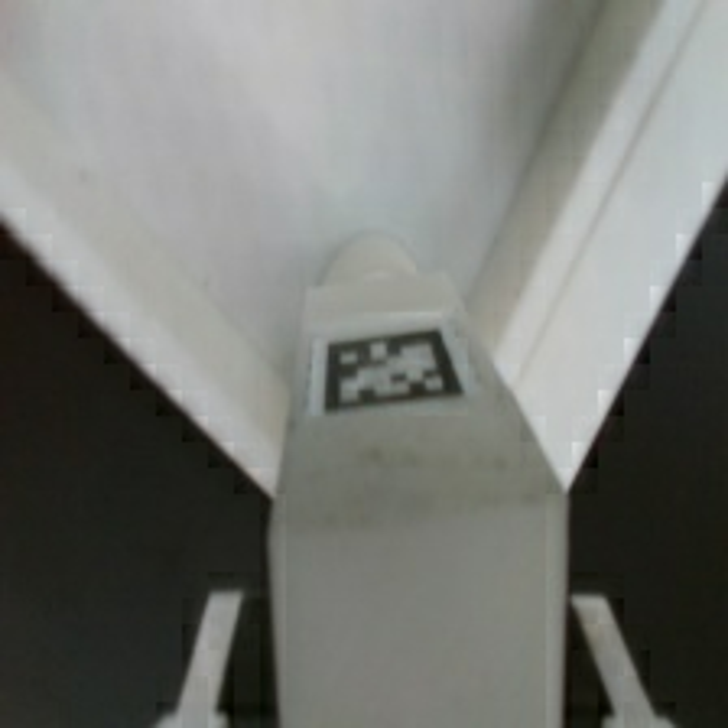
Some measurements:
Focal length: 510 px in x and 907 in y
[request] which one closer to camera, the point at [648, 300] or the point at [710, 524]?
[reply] point at [648, 300]
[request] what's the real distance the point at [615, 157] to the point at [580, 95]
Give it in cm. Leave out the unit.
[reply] 1.8
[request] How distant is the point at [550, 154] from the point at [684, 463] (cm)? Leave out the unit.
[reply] 7.9
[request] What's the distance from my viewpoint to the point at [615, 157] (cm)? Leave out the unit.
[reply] 11.2
